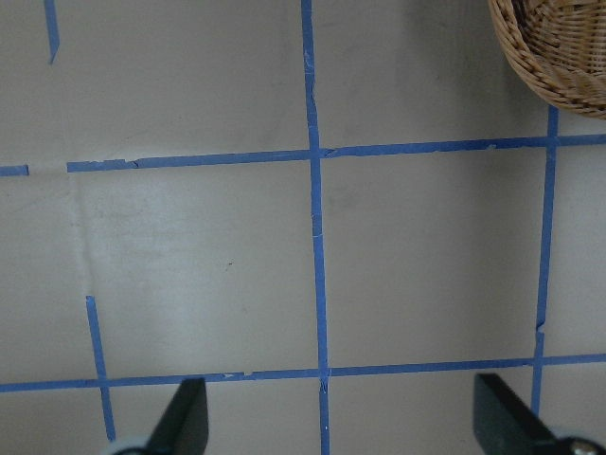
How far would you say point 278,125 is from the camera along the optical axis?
431 mm

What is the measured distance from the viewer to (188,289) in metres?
0.464

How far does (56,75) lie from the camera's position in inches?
16.57

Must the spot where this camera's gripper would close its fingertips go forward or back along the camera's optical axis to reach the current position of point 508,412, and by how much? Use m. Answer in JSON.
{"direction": "back", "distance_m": 0.040}

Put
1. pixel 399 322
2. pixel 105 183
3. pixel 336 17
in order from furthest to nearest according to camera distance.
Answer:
pixel 399 322 → pixel 105 183 → pixel 336 17

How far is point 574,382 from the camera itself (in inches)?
19.19

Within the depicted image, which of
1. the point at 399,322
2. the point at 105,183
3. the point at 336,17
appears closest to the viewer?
the point at 336,17

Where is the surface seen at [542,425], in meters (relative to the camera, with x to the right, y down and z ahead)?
(0.060, 0.052, 0.112)

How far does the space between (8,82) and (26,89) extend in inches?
0.72

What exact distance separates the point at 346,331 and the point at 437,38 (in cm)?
30.9

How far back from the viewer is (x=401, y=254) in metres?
0.457

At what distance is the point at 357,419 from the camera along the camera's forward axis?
0.495m

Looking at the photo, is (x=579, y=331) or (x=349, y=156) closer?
(x=349, y=156)

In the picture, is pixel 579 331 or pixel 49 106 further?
pixel 579 331

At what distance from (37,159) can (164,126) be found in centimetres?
13.4

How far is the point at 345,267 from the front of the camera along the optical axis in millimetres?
460

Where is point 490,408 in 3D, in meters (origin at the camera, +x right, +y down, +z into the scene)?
(0.055, 0.055, 0.132)

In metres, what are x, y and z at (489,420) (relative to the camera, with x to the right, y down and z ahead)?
(0.055, 0.060, 0.133)

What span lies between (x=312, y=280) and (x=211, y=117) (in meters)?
0.195

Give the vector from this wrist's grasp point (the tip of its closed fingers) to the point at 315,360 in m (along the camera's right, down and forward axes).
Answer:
(-0.003, 0.089, 0.321)

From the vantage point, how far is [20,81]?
1.384ft

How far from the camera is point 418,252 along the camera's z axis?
0.457m

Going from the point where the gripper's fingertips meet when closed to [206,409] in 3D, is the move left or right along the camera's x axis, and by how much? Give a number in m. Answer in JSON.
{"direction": "left", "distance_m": 0.045}

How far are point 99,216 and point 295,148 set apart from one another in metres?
0.213

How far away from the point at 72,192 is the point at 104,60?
0.135m

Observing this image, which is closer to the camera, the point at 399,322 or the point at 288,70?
the point at 288,70

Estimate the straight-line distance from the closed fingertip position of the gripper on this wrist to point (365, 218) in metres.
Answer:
0.301
